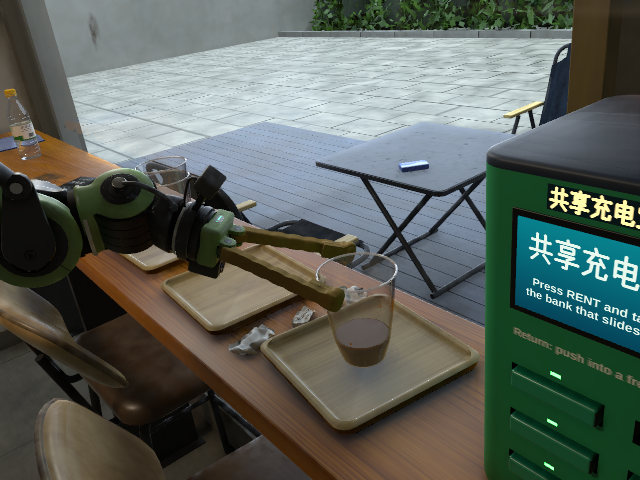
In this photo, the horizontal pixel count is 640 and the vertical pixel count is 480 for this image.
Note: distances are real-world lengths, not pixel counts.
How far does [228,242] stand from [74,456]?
0.332 meters

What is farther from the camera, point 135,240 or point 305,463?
point 135,240

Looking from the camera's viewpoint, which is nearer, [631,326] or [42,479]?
[631,326]

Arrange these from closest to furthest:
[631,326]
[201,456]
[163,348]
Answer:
[631,326] → [163,348] → [201,456]

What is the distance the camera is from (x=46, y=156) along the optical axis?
1.855 meters

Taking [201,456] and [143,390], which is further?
[201,456]

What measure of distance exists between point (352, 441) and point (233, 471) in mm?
454

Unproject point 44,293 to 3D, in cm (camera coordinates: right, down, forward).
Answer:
(-117.3, 22.8, 247.0)

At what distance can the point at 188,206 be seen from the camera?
2.117 ft

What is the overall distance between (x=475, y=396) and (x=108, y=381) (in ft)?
2.349

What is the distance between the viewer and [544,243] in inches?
15.06

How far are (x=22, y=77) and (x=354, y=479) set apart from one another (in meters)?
2.303

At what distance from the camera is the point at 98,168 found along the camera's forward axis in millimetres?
1651

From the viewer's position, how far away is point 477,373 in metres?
0.662

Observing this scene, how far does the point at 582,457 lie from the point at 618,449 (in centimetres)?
2.9

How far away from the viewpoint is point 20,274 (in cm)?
60.5

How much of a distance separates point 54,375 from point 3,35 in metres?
1.713

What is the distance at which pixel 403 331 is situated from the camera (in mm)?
741

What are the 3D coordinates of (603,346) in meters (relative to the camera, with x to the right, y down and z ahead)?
(0.184, 0.069, 0.376)

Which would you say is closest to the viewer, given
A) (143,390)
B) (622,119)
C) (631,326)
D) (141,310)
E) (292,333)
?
(631,326)

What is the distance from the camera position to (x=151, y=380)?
3.993ft

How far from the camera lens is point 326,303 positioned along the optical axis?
59.9 centimetres

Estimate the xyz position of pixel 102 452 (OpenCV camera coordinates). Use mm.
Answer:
(-287, 280, 765)
